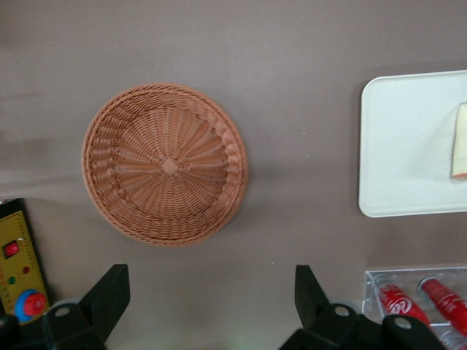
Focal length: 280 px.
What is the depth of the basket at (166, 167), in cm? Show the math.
Actual size ≈ 29.0 cm
Edge pixels: (82, 165), (246, 165)
Size in the image = 246 − 82 = 164 px
Distance from the camera = focal length × actual size ÷ size in the image = 280 × 29.0 ÷ 164 = 49.5 cm
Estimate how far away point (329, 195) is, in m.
0.562
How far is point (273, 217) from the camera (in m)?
0.574
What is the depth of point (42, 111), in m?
0.535
